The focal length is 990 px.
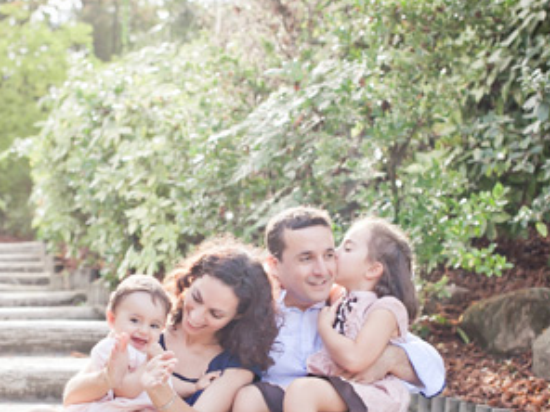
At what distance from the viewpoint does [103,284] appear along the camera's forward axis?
24.2 feet

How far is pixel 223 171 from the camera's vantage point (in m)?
6.05

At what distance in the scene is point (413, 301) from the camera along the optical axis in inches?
140

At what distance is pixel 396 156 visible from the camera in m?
5.78

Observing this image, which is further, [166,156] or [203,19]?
[203,19]

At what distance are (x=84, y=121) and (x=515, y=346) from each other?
3.49 m

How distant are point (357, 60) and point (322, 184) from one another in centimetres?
73

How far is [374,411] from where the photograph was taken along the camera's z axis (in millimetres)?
3178

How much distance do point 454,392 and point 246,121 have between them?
1934mm

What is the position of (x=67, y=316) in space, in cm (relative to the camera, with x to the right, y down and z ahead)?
(-155, 82, 728)

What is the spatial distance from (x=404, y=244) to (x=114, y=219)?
3.76 meters

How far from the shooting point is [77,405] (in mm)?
3024

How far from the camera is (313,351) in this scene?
3.42 meters

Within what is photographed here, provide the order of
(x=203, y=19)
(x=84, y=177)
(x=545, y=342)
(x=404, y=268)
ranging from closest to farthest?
1. (x=404, y=268)
2. (x=545, y=342)
3. (x=84, y=177)
4. (x=203, y=19)

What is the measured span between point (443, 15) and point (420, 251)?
4.76ft

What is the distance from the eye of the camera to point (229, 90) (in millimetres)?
6718

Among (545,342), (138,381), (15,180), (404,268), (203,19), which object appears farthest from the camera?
(15,180)

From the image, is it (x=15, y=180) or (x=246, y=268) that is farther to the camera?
(x=15, y=180)

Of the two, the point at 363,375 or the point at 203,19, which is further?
the point at 203,19

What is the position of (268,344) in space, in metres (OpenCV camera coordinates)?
(-0.02, 0.46, 3.24)

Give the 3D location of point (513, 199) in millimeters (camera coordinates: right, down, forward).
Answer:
(1476, -32, 6271)

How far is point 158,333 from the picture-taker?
3.12m

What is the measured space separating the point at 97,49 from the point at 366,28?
19.4m
